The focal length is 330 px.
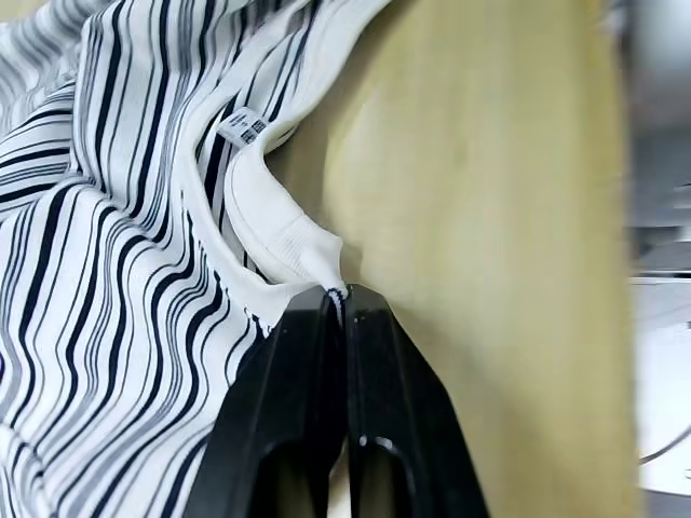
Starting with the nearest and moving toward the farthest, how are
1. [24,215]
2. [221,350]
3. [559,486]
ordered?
[559,486]
[221,350]
[24,215]

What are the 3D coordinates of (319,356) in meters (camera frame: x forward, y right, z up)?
(0.063, -0.005, -0.016)

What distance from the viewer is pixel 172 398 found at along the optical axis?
10.7cm

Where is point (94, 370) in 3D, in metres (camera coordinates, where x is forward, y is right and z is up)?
(0.119, -0.092, -0.034)

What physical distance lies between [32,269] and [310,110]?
134 millimetres

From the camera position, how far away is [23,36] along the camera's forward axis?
184 mm

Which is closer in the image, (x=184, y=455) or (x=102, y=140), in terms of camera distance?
(x=184, y=455)

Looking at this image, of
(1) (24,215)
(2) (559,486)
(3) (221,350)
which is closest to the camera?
(2) (559,486)

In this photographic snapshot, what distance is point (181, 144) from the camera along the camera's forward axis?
13.3 cm

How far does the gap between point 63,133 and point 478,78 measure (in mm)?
193

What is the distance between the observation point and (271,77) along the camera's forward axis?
0.136 metres

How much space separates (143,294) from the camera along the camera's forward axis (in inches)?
4.74

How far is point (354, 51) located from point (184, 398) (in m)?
0.144

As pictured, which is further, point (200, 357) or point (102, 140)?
point (102, 140)

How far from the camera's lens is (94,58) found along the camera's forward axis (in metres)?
0.156

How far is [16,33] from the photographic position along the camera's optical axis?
18.5 centimetres

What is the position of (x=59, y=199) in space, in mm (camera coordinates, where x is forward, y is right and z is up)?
(143, -126, 34)

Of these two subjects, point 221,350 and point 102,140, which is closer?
point 221,350

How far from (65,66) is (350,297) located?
0.218 m

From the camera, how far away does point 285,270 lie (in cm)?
10.6

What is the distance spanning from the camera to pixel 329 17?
0.438ft

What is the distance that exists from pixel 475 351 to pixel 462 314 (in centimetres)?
1.1

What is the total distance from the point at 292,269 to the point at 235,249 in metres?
0.024
